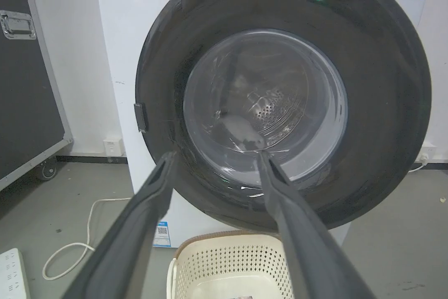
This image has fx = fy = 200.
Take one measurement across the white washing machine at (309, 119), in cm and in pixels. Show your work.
True size ≈ 55.8 cm
Edge pixels: (120, 124), (428, 116)
Apparent size = √((428 − 120)² + (124 − 116)²) = 308 px
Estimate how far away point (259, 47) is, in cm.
39.0
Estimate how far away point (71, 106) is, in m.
1.041
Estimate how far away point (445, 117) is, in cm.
93.4
